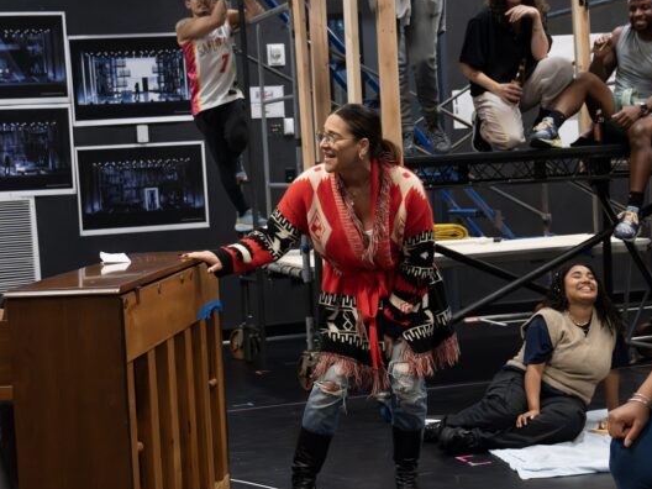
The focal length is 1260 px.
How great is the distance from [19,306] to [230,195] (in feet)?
18.6

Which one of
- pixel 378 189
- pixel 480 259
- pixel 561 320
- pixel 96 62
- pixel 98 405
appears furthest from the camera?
pixel 96 62

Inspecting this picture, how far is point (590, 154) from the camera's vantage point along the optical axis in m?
7.39

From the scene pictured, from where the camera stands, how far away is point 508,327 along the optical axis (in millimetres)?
10622

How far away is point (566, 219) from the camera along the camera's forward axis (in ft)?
37.1

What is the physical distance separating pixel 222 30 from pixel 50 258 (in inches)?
110

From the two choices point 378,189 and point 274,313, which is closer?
point 378,189

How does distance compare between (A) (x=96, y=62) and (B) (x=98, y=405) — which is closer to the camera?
(B) (x=98, y=405)

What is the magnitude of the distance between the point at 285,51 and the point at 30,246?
2.71m

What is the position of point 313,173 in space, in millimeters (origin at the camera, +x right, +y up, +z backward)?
(-50, 275, -4909)

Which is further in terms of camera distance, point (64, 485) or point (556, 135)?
point (556, 135)

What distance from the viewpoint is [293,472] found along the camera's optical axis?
5066 millimetres

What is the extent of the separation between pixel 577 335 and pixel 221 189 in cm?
505

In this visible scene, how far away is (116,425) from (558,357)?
314 centimetres

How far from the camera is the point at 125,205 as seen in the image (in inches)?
417

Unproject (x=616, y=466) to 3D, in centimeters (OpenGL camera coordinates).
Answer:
(76, -58, -329)

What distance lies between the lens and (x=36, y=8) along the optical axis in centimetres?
1041

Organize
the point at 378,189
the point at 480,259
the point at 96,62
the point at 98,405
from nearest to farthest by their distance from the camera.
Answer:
the point at 98,405 < the point at 378,189 < the point at 480,259 < the point at 96,62

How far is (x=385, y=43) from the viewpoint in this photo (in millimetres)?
6410

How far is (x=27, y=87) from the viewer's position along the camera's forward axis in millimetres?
10474

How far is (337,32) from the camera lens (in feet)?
35.3

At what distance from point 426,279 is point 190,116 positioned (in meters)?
6.10

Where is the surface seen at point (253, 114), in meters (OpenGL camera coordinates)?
(-0.60, 1.09, -10.57)
